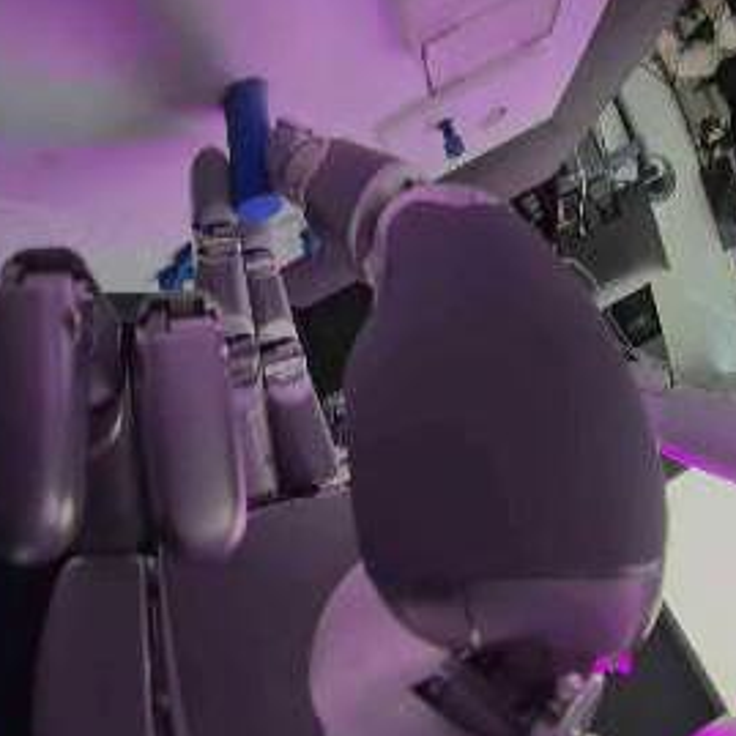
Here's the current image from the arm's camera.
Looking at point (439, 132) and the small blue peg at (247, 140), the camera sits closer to the small blue peg at (247, 140).
